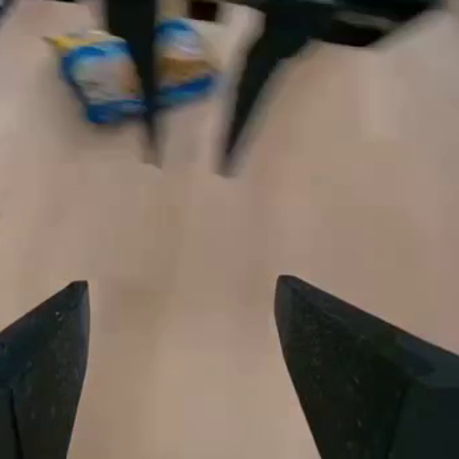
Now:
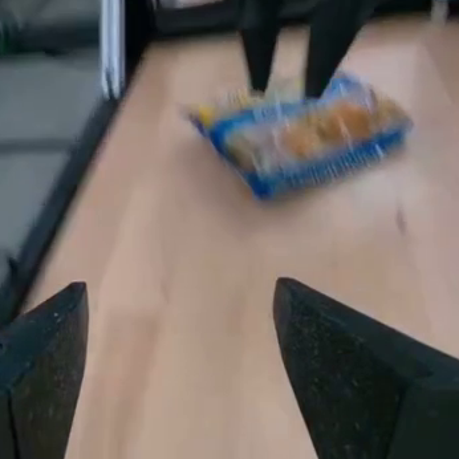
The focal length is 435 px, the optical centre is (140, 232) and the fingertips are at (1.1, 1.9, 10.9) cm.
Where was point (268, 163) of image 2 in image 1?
[105, 95]
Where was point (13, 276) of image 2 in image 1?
out of view
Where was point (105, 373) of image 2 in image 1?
out of view
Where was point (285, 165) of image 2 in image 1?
[118, 99]
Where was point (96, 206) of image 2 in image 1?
out of view
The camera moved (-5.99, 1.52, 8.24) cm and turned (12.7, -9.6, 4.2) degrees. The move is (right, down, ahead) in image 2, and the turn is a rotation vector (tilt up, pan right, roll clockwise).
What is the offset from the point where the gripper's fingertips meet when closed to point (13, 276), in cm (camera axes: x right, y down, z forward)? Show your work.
Match in image 1: out of view, so can't triangulate
Depth: about 30.0 cm
Right of the camera = (x - centre x) * depth / focal length = (13 - 140) * 30.0 / 435 = -8.8 cm
Down from the camera = (y - centre y) * depth / focal length = (276 - 232) * 30.0 / 435 = 3.0 cm
Offset = (right, down, depth) - fingertips = (-8.8, 3.0, 30.0) - (1.1, 1.9, 10.9) = (-9.9, 1.1, 19.1) cm
Between the fingers? no
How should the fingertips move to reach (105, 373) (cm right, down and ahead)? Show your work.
Match in image 1: out of view, so can't triangulate
Depth: about 23.4 cm
Right of the camera = (x - centre x) * depth / focal length = (105 - 140) * 23.4 / 435 = -1.9 cm
Down from the camera = (y - centre y) * depth / focal length = (373 - 232) * 23.4 / 435 = 7.6 cm
Offset = (right, down, depth) - fingertips = (-1.9, 7.6, 23.4) - (1.1, 1.9, 10.9) = (-3.0, 5.7, 12.5) cm
Between the fingers? no
